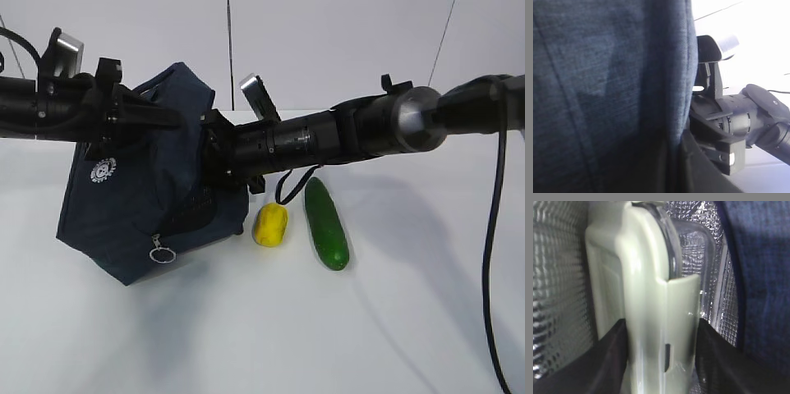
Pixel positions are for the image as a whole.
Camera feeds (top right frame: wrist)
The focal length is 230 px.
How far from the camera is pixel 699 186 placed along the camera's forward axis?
0.073m

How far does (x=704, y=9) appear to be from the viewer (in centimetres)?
80.4

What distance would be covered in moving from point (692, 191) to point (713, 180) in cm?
1.0

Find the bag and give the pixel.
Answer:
(603, 74)

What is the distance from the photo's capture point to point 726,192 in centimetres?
6.9

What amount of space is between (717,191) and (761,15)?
81.3 cm

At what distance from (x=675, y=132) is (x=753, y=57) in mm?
790

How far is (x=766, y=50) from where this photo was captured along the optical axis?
79.2cm

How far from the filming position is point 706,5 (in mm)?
796

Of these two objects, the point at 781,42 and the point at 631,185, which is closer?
the point at 631,185

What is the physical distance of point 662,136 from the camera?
107mm

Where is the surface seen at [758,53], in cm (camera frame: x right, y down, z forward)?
(34.2, -15.1, 80.2)

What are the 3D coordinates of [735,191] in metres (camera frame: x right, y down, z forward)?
(0.022, 0.028, 0.069)

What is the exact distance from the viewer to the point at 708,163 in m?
0.088

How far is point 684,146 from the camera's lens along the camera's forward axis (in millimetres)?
100
